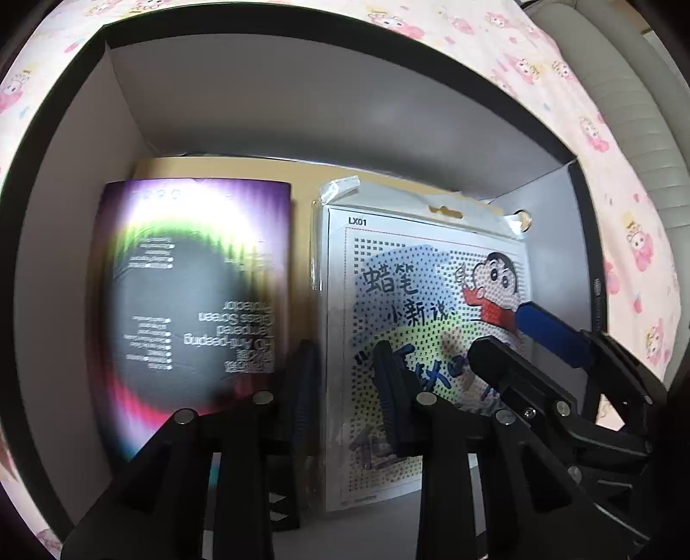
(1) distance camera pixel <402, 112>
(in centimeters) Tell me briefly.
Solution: 11.2 cm, roughly.
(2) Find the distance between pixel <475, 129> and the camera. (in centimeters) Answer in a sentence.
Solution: The camera is 11.7 cm from pixel <475, 129>.
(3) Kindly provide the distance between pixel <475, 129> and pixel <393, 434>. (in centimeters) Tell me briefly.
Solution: Best guess: 15.0 cm.
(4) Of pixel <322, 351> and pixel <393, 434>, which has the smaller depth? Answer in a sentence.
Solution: Pixel <393, 434> is nearer.
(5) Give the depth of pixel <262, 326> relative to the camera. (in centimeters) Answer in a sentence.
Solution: It's 10.9 cm away.
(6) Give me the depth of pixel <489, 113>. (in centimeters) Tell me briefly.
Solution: Around 10.3 cm.
